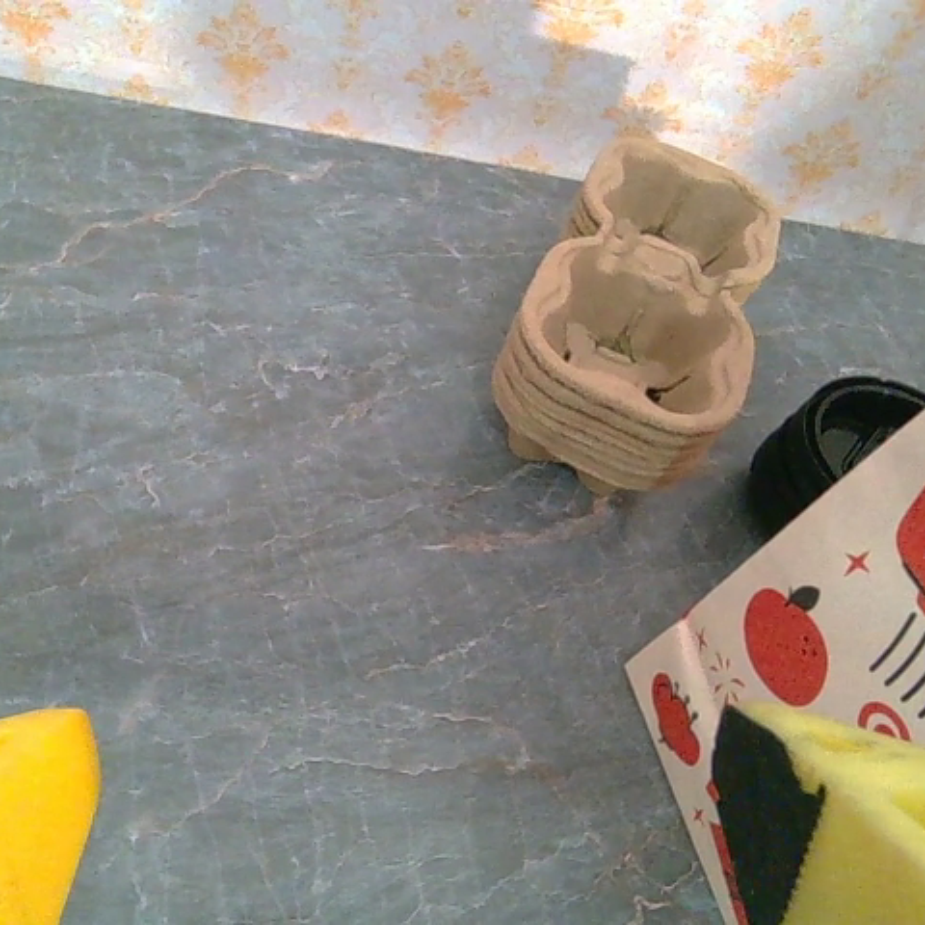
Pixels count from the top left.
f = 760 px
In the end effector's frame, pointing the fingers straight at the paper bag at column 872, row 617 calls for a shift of 0.129 m to the right and 0.055 m down.
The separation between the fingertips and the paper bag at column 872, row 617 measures 0.172 m.
